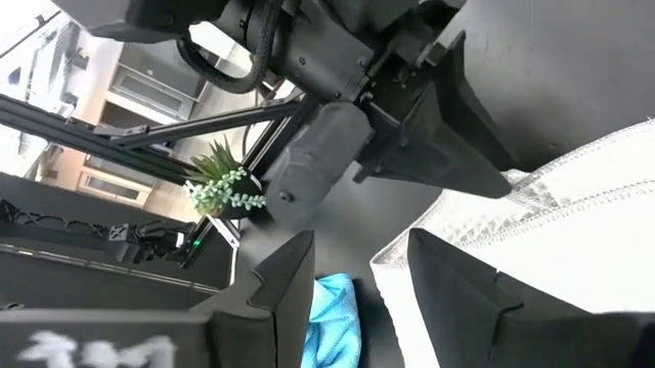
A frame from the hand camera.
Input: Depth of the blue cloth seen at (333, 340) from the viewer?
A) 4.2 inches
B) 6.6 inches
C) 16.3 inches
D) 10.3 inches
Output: D) 10.3 inches
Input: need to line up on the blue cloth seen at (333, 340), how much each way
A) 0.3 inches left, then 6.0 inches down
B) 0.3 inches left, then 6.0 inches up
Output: A) 0.3 inches left, then 6.0 inches down
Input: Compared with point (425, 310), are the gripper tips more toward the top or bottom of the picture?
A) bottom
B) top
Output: B) top
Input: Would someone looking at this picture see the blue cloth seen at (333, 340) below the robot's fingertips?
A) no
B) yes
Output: B) yes
